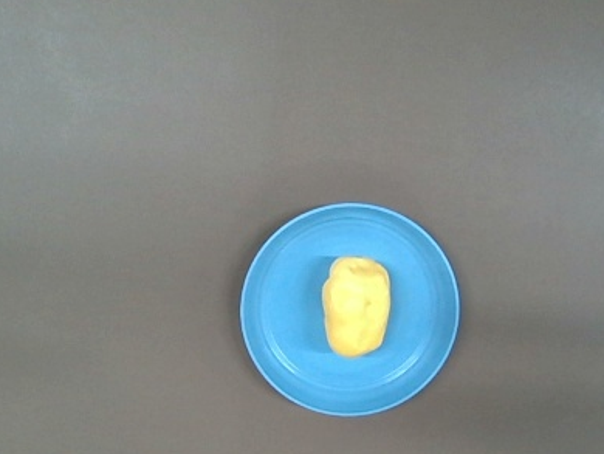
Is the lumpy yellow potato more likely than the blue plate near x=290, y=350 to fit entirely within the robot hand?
yes

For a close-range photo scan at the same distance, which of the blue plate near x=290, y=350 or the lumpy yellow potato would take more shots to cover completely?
the blue plate

